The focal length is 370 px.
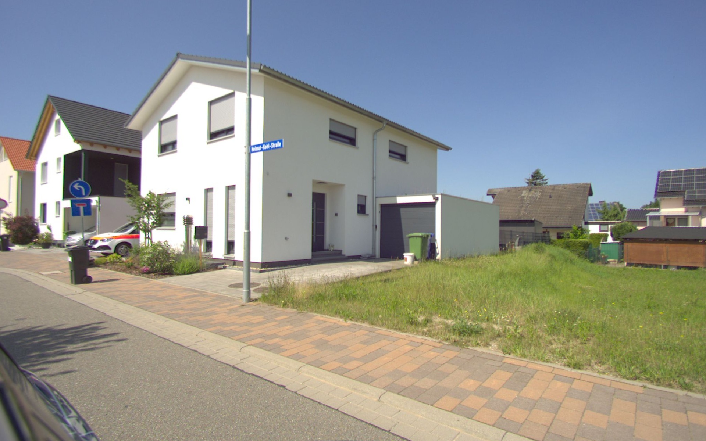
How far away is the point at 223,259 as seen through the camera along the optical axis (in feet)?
39.8

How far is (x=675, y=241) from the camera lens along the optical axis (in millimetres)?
24653

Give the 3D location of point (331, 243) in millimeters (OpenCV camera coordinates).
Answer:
(-624, 933, 14327)

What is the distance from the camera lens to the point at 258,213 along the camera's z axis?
11.0 meters

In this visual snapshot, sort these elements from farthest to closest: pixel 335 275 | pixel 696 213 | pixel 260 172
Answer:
pixel 696 213 → pixel 260 172 → pixel 335 275

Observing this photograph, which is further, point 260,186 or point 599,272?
point 599,272

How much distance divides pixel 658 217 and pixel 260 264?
55750 mm

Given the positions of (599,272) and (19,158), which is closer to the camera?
(599,272)

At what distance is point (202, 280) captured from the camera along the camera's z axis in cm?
945

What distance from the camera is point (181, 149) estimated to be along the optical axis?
14201 mm

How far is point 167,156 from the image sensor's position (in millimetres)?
14901

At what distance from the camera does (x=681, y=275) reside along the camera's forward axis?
21925mm

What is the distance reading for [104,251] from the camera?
52.4 feet

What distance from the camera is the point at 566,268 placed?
60.6 feet

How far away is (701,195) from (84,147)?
55855 mm

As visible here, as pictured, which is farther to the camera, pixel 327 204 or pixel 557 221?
pixel 557 221

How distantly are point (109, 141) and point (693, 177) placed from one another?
58.0m

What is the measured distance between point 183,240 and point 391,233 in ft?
26.5

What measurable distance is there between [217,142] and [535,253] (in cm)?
1509

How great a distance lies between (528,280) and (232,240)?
991 centimetres

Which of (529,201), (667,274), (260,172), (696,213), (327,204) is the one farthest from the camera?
(529,201)

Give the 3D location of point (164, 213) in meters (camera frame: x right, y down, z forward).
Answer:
(-6.37, -0.19, 12.75)

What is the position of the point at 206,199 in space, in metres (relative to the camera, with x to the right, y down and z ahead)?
(-5.03, -0.70, 13.13)
